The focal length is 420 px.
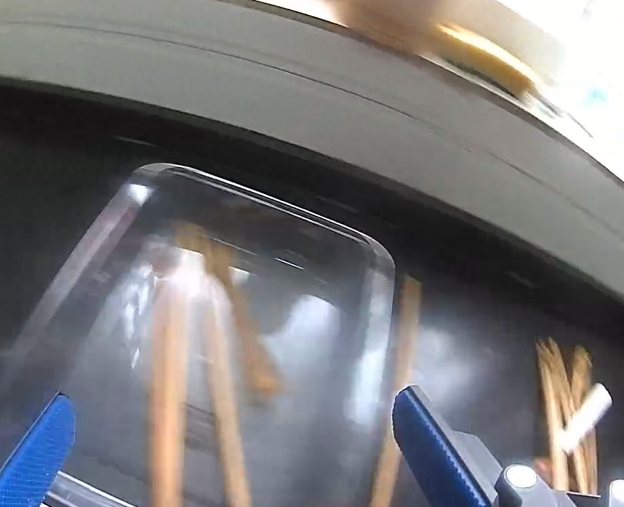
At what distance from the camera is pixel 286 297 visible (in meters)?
0.33

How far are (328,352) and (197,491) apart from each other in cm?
14.3

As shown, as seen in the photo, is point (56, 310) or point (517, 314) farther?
point (517, 314)

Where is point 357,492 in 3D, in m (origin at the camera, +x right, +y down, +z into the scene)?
(0.038, 0.161, 0.253)

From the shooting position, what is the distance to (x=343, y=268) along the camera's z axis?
35.0 cm

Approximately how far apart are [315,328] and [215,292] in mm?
82

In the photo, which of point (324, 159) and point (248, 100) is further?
point (324, 159)

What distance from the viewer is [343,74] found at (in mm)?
344

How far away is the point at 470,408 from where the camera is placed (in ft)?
1.07

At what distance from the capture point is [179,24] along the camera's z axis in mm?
317

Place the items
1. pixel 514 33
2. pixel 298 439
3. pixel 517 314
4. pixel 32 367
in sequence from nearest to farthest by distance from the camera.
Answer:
pixel 32 367
pixel 298 439
pixel 514 33
pixel 517 314

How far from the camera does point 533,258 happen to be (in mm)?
447

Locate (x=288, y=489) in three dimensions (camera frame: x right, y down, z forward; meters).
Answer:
(-0.010, 0.151, 0.237)

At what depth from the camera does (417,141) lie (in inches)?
15.06

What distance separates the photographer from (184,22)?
12.42 inches

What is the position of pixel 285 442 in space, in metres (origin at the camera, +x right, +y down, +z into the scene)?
(-0.014, 0.125, 0.257)

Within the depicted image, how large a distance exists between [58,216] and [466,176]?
388 mm

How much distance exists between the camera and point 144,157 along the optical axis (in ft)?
1.27

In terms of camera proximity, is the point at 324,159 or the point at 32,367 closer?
the point at 32,367

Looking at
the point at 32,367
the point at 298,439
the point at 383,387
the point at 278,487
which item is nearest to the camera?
the point at 32,367

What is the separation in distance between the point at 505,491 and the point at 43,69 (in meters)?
0.49

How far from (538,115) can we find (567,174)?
0.246 ft

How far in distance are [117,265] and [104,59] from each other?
22.1 centimetres
